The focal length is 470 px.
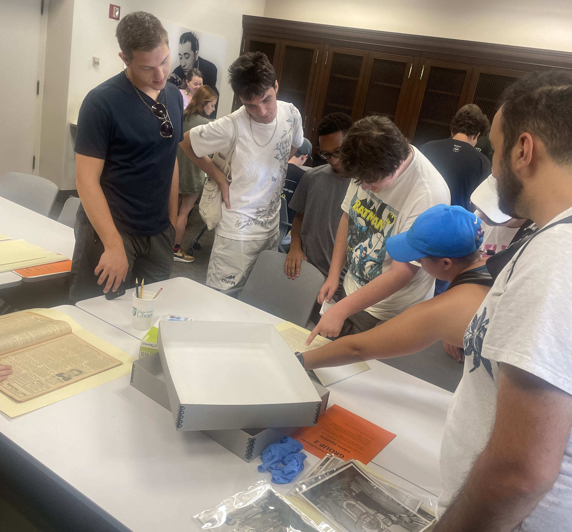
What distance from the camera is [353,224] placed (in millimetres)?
1884

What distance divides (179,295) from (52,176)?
374 cm

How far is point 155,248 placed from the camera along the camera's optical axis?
1.90 m

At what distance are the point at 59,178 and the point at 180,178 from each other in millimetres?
1507

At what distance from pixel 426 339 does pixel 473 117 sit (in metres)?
2.40

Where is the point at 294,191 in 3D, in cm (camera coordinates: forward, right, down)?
(310, 6, -50)

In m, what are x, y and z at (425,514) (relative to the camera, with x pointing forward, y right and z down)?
(0.94, 0.28, 0.50)

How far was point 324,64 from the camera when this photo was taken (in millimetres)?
5742

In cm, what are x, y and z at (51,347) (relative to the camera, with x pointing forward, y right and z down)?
(127, -64, 22)

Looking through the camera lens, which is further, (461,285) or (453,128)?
(453,128)

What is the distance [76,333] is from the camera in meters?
1.38

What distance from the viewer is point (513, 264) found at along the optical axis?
26.3 inches

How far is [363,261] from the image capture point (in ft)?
5.82

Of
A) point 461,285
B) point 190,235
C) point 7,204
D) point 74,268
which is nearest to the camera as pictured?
point 461,285

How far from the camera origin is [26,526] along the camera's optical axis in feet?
3.05

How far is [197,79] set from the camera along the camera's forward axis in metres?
5.11

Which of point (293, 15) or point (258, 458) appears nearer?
point (258, 458)

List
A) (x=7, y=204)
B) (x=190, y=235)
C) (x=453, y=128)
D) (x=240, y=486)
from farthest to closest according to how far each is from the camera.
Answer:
(x=190, y=235) > (x=453, y=128) > (x=7, y=204) > (x=240, y=486)

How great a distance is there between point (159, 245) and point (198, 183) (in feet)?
7.80

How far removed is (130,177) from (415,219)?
1039 millimetres

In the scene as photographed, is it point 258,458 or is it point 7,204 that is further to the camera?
point 7,204

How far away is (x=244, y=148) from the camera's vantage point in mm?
2109

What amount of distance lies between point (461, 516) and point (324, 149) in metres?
1.97
